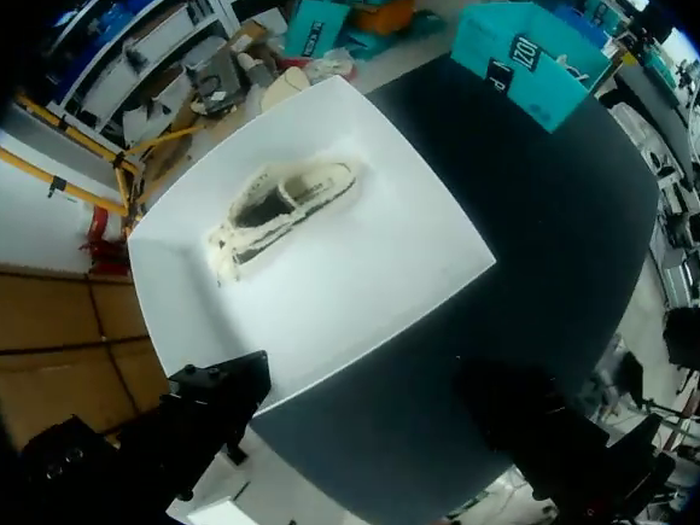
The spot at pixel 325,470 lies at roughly 12.5 inches from the camera.
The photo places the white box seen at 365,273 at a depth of 14.0 inches.
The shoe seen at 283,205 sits 13.8 inches from the camera.
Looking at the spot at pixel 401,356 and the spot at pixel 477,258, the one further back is the spot at pixel 401,356.
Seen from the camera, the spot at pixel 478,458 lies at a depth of 11.4 inches.
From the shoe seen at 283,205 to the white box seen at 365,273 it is 6.0 inches.
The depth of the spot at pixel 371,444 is 12.6 inches.
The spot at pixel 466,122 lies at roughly 14.9 inches from the camera.
